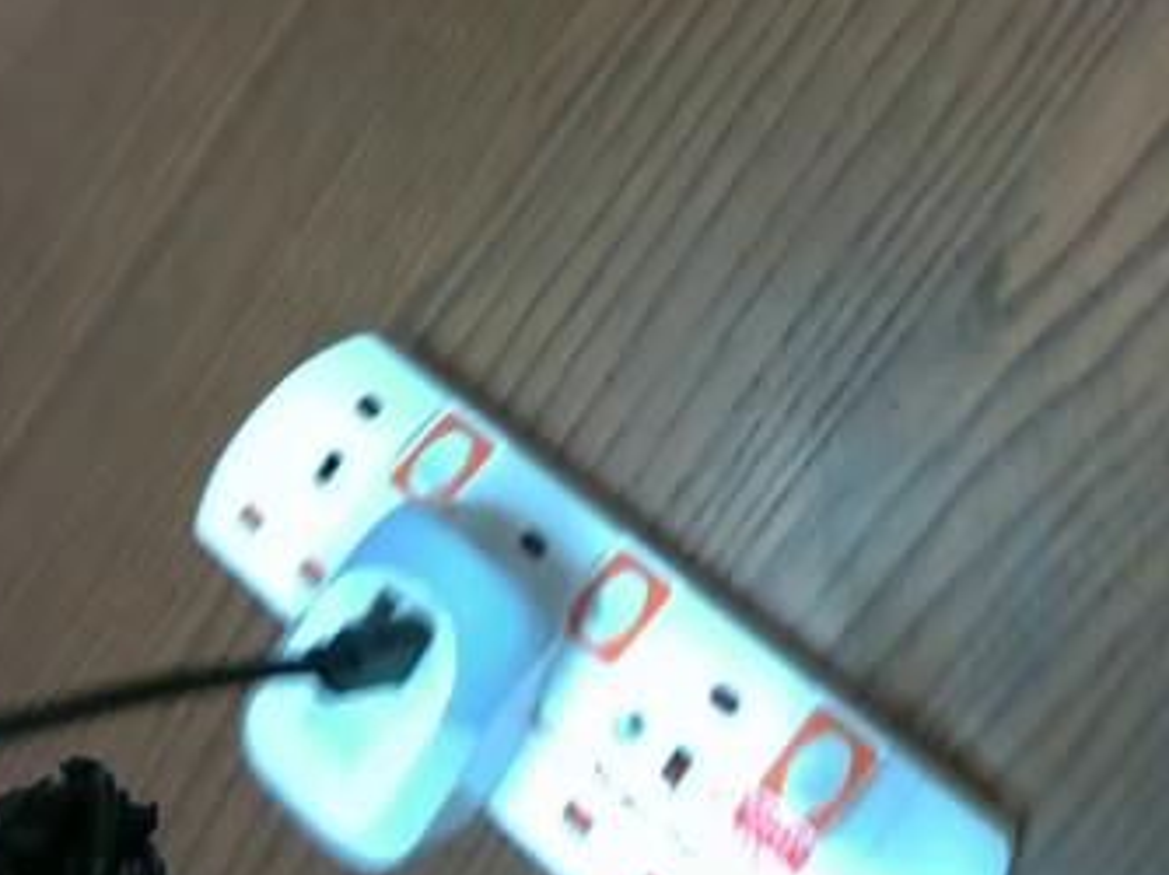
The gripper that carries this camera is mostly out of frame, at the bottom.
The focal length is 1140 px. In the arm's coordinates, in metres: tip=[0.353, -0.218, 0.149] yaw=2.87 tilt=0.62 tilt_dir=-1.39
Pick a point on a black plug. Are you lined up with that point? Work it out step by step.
Black plug: at (369, 656)
Spot straight below the gripper: (939, 665)
Error right in the picture ≈ -0.103 m
Error up in the picture ≈ 0.004 m
Picture right, in the arm's axes = (cos(yaw), sin(yaw)) = (cos(2.87), sin(2.87)) = (-0.963, 0.268)
Picture up, in the arm's axes = (-sin(yaw), cos(yaw)) = (-0.268, -0.963)
Move = error right × picture right + error up × picture up = -0.103 × (-0.963, 0.268) + 0.004 × (-0.268, -0.963) = (0.098, -0.031) m
New position = tip + move = (0.353, -0.218) + (0.098, -0.031) = (0.451, -0.249) m
Distance to move = √(0.098² + (-0.031)²) = 0.103 m
Lined up (within 0.02 m)? 0.103 ≥ 0.02, so no
